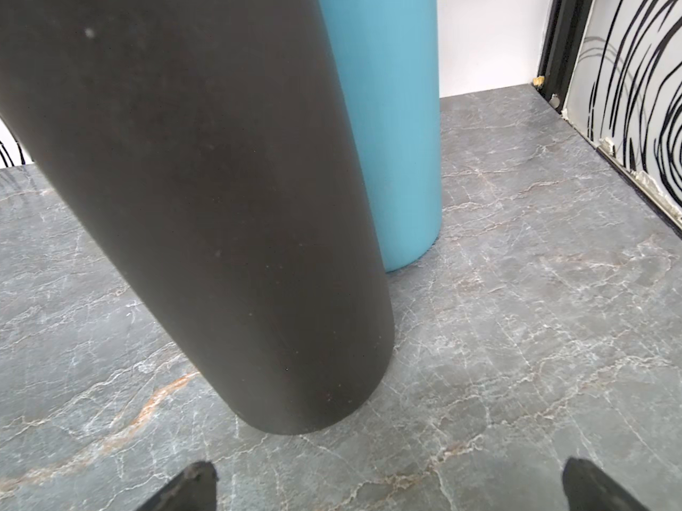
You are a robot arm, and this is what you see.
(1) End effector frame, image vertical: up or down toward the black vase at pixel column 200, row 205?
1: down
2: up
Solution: 2
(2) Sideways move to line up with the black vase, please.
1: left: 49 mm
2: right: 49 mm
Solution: 1
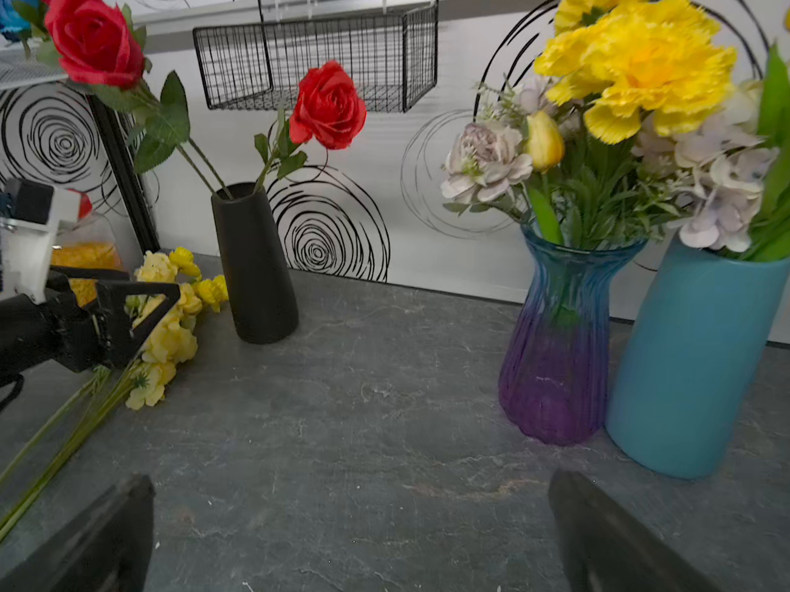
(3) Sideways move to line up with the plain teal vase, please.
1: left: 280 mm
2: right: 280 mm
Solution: 2
